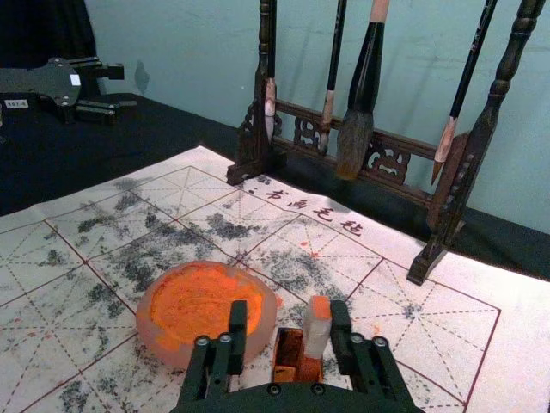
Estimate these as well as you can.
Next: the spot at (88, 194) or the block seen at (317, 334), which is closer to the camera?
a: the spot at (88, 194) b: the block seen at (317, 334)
b
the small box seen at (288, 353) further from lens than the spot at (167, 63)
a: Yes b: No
b
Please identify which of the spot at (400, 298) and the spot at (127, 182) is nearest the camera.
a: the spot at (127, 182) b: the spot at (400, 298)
b
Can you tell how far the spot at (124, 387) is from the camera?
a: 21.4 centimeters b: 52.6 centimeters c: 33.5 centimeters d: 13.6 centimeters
a
